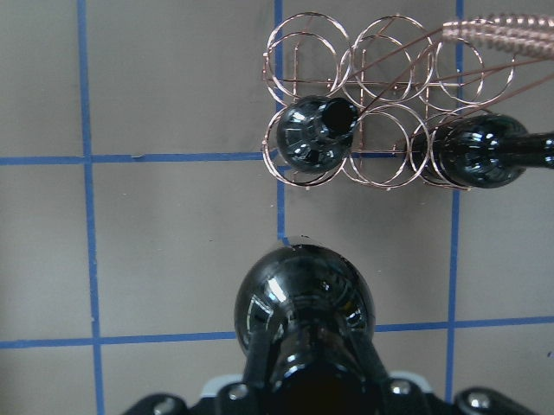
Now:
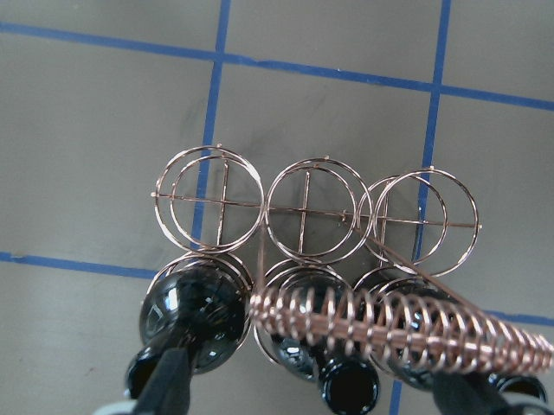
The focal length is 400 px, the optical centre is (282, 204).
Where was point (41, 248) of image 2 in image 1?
[155, 147]
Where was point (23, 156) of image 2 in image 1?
[127, 71]
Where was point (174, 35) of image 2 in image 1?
out of view
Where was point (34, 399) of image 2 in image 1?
[169, 271]
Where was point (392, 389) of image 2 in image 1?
[453, 220]
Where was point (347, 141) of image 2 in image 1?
[392, 20]
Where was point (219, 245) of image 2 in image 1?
hidden
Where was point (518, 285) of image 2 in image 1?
[543, 123]
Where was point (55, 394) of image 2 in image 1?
[186, 264]
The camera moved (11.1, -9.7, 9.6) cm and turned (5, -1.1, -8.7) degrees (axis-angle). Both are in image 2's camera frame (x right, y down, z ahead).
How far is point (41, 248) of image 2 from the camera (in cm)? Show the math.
Same point in image 1: (155, 147)
Lens distortion: small
Corrected for the turn = (155, 147) rotated by (-5, 1.1, 8.7) degrees = (172, 165)
Parallax in x = 172 − 41 = 131 px
Pixels from centre = 172 − 282 = -110 px
Depth = (focal length × move right − pixels from centre × move ahead) / parallax = (400 × 11.1 − (-110) × 9.6) / 131 = (4440 − (-1056)) / 131 = 5496 / 131 = 42.0 cm
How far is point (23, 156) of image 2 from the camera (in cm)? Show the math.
Same point in image 1: (127, 71)
Lens distortion: small
Corrected for the turn = (127, 71) rotated by (-5, 1.1, 8.7) degrees = (158, 89)
Parallax in x = 158 − 23 = 135 px
Pixels from centre = 158 − 282 = -124 px
Depth = (focal length × move right − pixels from centre × move ahead) / parallax = (400 × 11.1 − (-124) × 9.6) / 135 = (4440 − (-1190.4)) / 135 = 5630.4 / 135 = 41.7 cm
